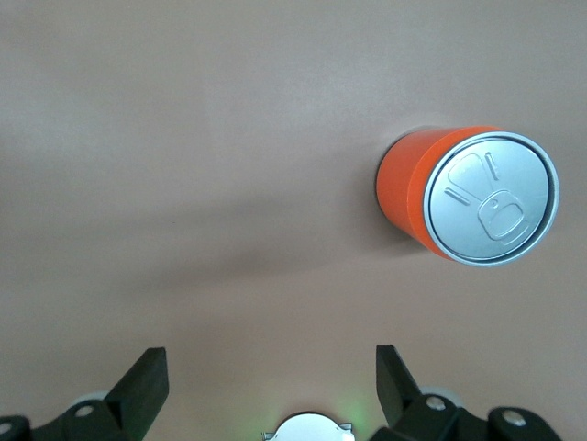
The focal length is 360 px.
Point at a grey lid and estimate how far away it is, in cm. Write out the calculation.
Position in the image: (492, 190)
Opposite edges: (441, 248), (540, 149)
Size in the image = sqrt((540 - 441)^2 + (248 - 149)^2) = 140 px
Actual size ≈ 16.3 cm
Depth = focal length * actual size / size in the image = 360 * 16.3 / 140 = 41.9 cm
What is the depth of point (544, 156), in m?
0.417
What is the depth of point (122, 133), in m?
0.590
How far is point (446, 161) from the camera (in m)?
0.419
